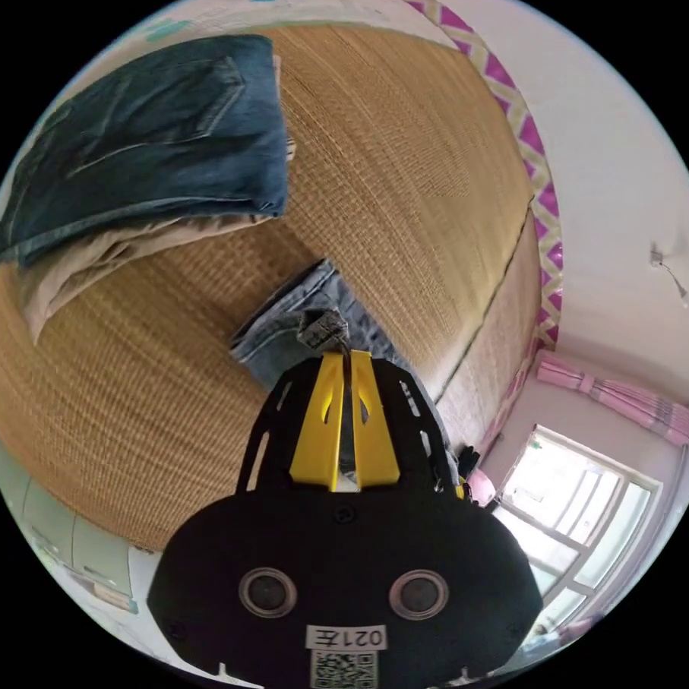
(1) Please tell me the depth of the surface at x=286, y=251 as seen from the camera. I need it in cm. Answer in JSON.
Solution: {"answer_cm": 22.6}
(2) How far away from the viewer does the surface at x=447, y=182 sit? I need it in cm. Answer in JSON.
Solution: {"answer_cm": 34.6}
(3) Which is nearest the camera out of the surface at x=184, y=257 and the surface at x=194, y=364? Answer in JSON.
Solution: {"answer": "surface at x=184, y=257"}
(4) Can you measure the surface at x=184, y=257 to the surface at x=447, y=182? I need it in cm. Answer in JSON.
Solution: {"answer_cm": 48.6}
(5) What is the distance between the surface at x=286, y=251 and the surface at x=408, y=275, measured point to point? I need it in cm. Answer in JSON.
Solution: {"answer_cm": 20.7}
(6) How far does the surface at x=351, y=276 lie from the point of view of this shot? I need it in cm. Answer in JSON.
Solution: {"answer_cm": 28.0}
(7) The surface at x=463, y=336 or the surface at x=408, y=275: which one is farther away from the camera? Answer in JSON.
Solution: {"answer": "surface at x=463, y=336"}
